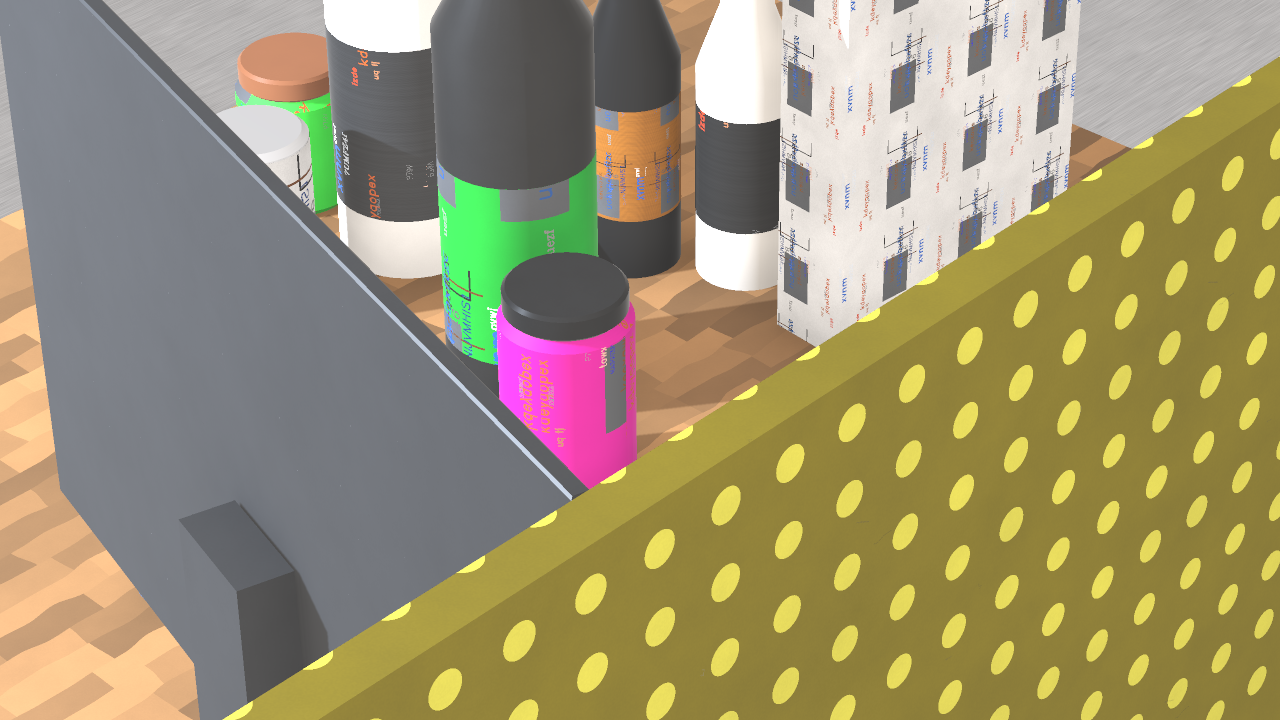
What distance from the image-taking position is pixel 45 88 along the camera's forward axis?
1404mm

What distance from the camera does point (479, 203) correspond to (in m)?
1.79

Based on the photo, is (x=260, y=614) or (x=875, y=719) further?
(x=260, y=614)

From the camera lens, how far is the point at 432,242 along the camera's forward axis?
6.520ft

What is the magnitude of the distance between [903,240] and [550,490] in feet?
2.89

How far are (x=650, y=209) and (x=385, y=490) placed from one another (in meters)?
0.80

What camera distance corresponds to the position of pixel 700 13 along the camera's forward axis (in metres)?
2.28

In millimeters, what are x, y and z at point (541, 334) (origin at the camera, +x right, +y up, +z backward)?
(-52, 13, -1730)

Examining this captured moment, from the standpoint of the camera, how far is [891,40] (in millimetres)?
1827

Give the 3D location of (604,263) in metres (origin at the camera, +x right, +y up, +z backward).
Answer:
(-0.019, 0.052, -1.768)

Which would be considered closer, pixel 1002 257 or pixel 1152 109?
pixel 1002 257

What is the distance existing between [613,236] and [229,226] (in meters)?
0.74

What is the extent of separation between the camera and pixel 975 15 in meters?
1.87

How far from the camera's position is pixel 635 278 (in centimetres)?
199.6

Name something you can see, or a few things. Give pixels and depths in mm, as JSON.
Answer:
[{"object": "jar", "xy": [571, 360], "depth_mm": 1734}]

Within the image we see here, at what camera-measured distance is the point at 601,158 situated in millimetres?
1955

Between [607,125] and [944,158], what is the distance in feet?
0.65

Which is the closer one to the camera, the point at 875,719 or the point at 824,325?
the point at 875,719
